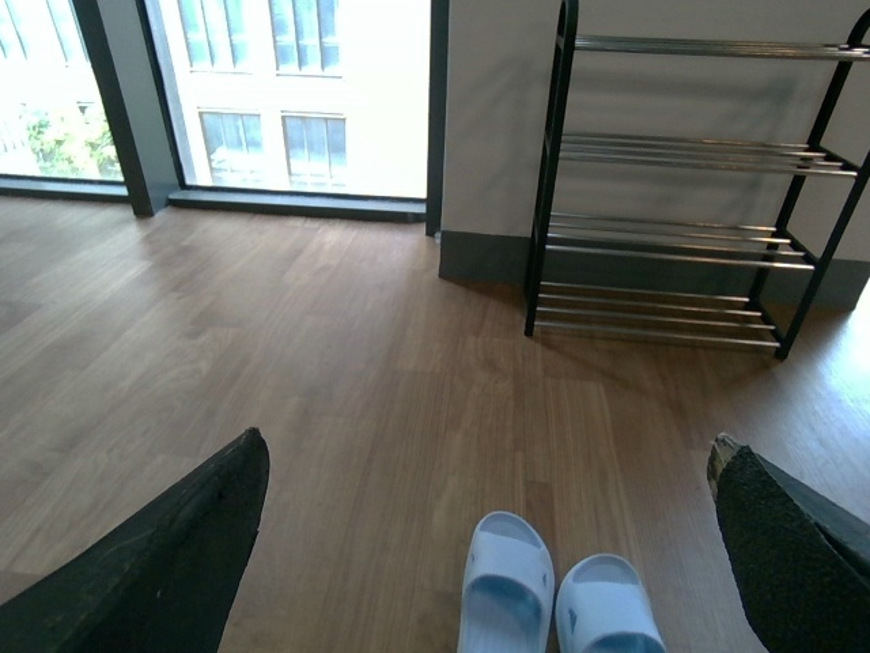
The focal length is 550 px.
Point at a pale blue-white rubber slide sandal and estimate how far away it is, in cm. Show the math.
Pixel: (509, 588)
Endpoints: (463, 580), (554, 588)
Size in the image = sqrt((554 - 463)^2 + (588 - 580)^2) = 91 px
Actual size: about 10.0 cm
Distance from the camera = focal length * actual size / size in the image = 550 * 10.0 / 91 = 60.4 cm
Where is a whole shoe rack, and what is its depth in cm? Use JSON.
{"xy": [756, 248], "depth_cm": 115.1}
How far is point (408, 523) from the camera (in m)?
0.69
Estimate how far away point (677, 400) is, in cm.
88.2
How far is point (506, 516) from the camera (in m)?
0.66
